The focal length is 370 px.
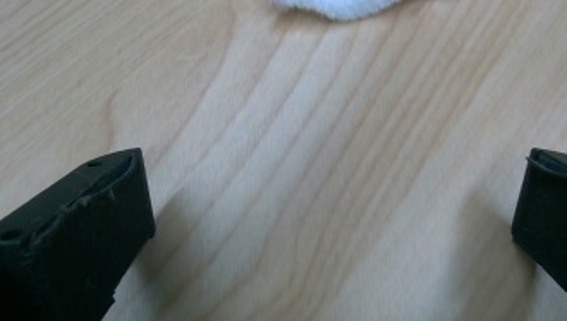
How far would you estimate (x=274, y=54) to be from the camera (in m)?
0.12

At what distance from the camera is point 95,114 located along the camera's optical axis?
115 mm

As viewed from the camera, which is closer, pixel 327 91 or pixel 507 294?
pixel 507 294

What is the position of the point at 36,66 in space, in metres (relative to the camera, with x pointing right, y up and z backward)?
(-0.077, 0.030, -0.122)

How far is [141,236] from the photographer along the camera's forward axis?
0.268ft

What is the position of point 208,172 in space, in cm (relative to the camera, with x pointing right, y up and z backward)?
(-2.1, -0.3, -10.5)

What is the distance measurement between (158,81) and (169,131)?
0.059 feet

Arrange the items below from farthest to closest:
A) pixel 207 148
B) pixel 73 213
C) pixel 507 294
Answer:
pixel 207 148 > pixel 507 294 > pixel 73 213

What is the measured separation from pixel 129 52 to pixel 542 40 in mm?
134

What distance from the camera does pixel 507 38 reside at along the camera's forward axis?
11.9cm

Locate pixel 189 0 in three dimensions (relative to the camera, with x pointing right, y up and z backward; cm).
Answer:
(-3.2, 5.4, -13.1)

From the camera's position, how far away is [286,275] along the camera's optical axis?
9.2 cm

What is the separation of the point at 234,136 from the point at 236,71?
23 millimetres

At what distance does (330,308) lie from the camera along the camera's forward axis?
0.09 meters

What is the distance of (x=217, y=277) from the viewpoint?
0.09 metres

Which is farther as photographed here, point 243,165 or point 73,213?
point 243,165

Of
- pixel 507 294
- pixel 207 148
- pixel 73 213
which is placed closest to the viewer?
pixel 73 213

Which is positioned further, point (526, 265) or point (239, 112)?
point (239, 112)

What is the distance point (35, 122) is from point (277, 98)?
7.1 centimetres

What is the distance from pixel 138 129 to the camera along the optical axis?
0.367 ft

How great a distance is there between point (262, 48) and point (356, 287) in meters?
0.08

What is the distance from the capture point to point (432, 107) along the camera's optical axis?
110mm
